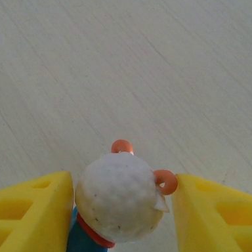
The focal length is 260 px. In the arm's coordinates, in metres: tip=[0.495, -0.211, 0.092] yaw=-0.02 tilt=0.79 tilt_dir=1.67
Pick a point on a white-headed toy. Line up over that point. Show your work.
White-headed toy: pixel (120, 196)
Spot straight below the gripper: (123, 186)
Offset right in the picture ≈ 0.002 m
Offset up in the picture ≈ -0.003 m
Picture right, in the arm's axes = (cos(yaw), sin(yaw)) = (cos(-0.02), sin(-0.02)) = (1.000, -0.020)
Picture up, in the arm's axes = (-sin(yaw), cos(yaw)) = (0.020, 1.000)
Move = offset right × picture right + offset up × picture up = 0.002 × (1.000, -0.020) + (-0.003) × (0.020, 1.000) = (0.002, -0.003) m
Target = tip + move = (0.495, -0.211) + (0.002, -0.003) = (0.497, -0.214) m
Length of the move = √(0.002² + (-0.003)²) = 0.004 m
Lined up already (within 0.02 m)? 0.004 < 0.02, so yes
